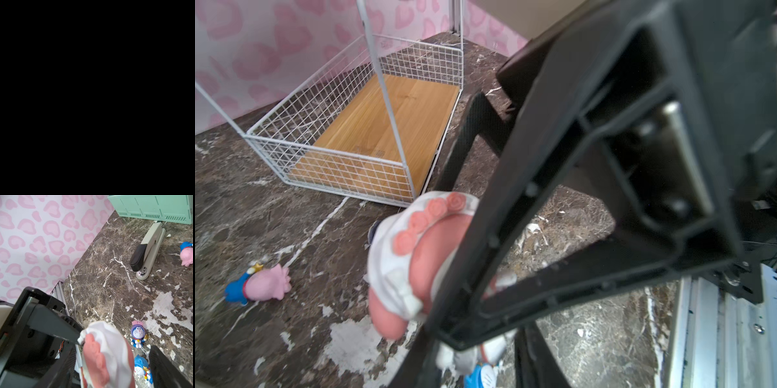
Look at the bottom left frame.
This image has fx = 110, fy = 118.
Where's the blue Doraemon figurine at x=142, y=368 relative to the claw, left or right?
A) left B) right
B)

Give the along-axis distance from the fingertip plane to the blue Doraemon figurine at x=142, y=368.
A) 0.087 metres B) 0.042 metres C) 0.124 metres D) 0.061 metres
D)

